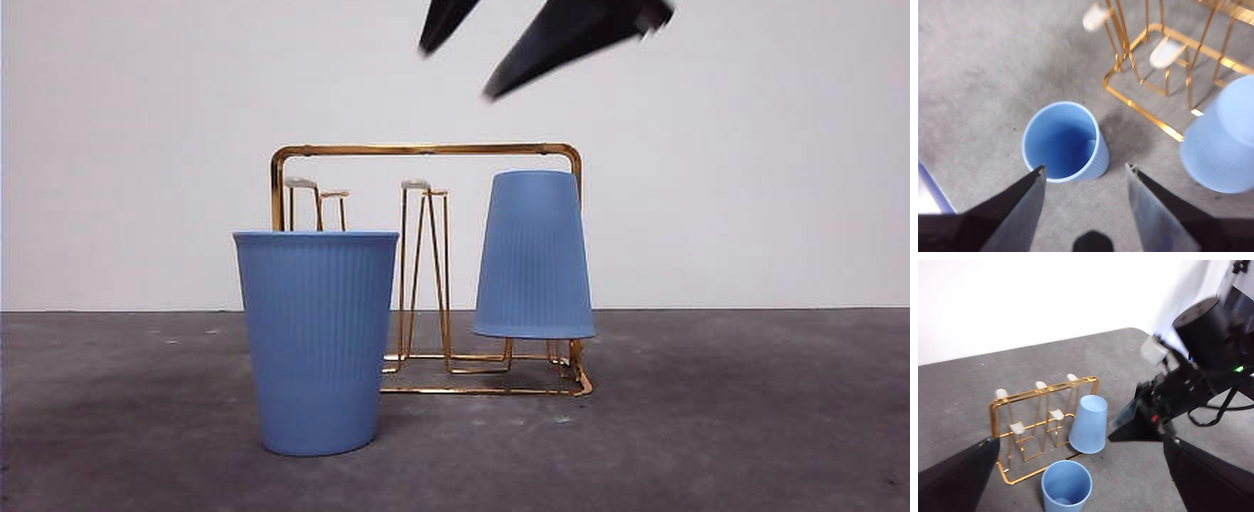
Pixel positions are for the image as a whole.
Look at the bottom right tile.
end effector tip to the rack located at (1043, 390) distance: 37 cm
